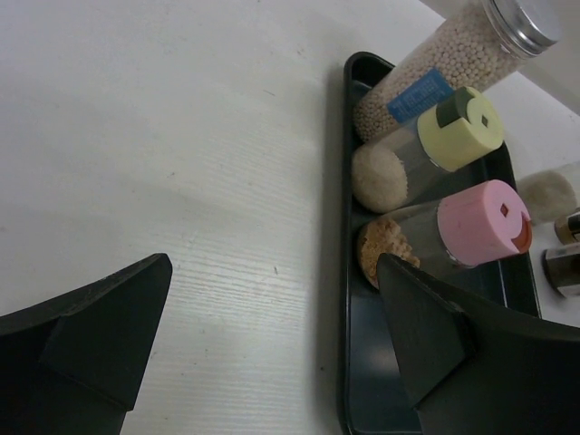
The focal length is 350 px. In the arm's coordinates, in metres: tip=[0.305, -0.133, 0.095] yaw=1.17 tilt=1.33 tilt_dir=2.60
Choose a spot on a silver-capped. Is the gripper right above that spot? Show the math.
Silver-capped: at (471, 41)
Where the gripper would land: (207, 297)
Error right in the image: about 0.123 m
Error up in the image: about 0.159 m
Image right, in the arm's axes = (cos(yaw), sin(yaw)) = (cos(1.17), sin(1.17)) = (0.390, 0.921)
Image up, in the arm's axes = (-sin(yaw), cos(yaw)) = (-0.921, 0.390)
Move = error right * image right + error up * image up = 0.123 * (0.390, 0.921) + 0.159 * (-0.921, 0.390) = (-0.098, 0.175) m
New position = tip + move = (0.305, -0.133) + (-0.098, 0.175) = (0.207, 0.042) m
Length of the move = sqrt((-0.098)^2 + 0.175^2) = 0.201 m
Lined up (within 0.02 m)? 0.201 >= 0.02, so no
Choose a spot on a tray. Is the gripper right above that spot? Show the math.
Tray: at (373, 376)
Where the gripper would land: (207, 297)
Error right in the image: about 0.129 m
Error up in the image: about -0.045 m
Image right, in the arm's axes = (cos(yaw), sin(yaw)) = (cos(1.17), sin(1.17)) = (0.390, 0.921)
Image up, in the arm's axes = (-sin(yaw), cos(yaw)) = (-0.921, 0.390)
Move = error right * image right + error up * image up = 0.129 * (0.390, 0.921) + (-0.045) * (-0.921, 0.390) = (0.092, 0.101) m
New position = tip + move = (0.305, -0.133) + (0.092, 0.101) = (0.397, -0.032) m
Length of the move = sqrt(0.092^2 + 0.101^2) = 0.137 m
Lined up (within 0.02 m)? 0.137 >= 0.02, so no
